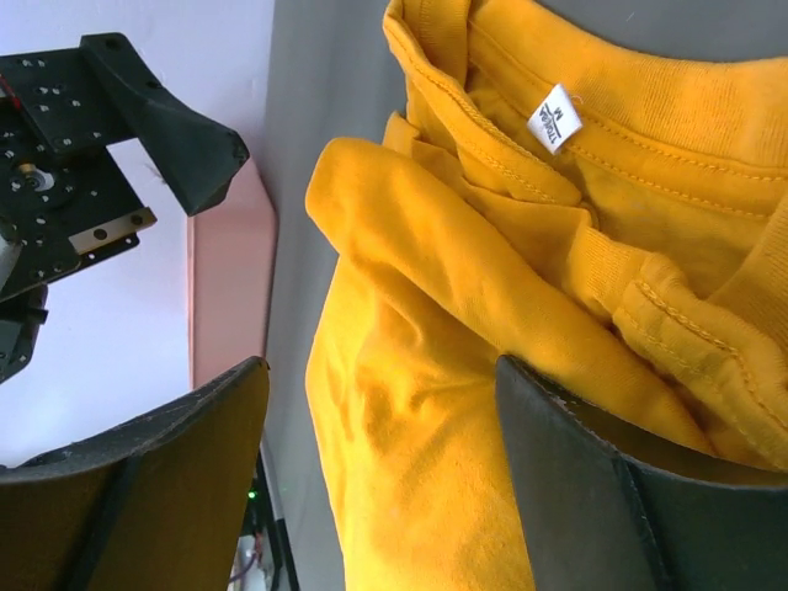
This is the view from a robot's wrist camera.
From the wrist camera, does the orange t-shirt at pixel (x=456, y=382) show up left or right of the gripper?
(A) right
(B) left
A

